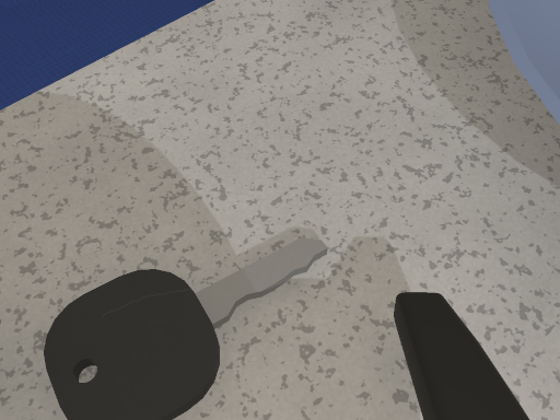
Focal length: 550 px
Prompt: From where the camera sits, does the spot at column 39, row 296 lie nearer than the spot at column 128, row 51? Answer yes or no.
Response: Yes.

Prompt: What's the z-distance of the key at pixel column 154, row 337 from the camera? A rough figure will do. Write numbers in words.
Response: Nine centimetres.

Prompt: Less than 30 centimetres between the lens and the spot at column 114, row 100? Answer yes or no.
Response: Yes.

